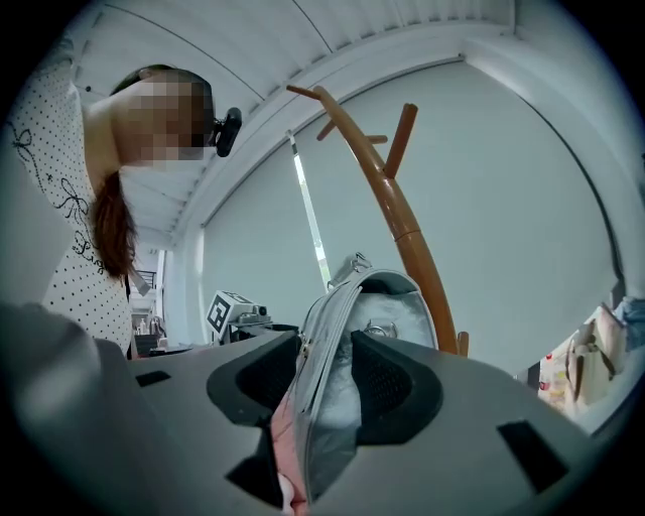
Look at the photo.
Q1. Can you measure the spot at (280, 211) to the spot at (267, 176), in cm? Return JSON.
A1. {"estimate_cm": 44.7}

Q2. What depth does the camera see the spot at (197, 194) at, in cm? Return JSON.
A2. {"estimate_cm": 148.9}

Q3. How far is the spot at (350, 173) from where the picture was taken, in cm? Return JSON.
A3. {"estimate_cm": 77.1}

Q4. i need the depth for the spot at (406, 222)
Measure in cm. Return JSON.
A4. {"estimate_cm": 14.8}

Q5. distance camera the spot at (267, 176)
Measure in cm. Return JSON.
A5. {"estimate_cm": 116.9}

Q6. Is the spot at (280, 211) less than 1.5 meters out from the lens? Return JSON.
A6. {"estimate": true}

